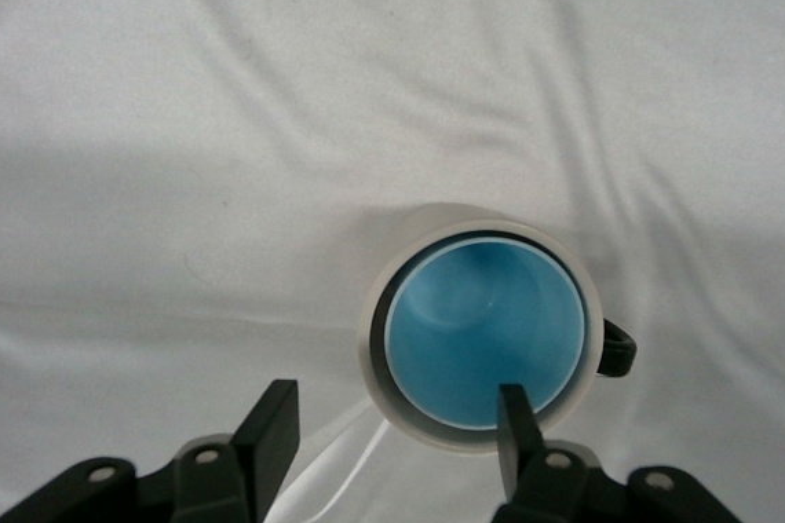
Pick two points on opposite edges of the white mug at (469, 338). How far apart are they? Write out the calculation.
Real size ~ 9.9 cm
Opposite edges: (368, 387), (590, 282)
Apparent size = sqrt((590 - 368)**2 + (387 - 282)**2) = 246 px
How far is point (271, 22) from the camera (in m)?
0.254
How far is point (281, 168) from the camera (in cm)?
26.4
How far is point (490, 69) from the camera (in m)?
0.268
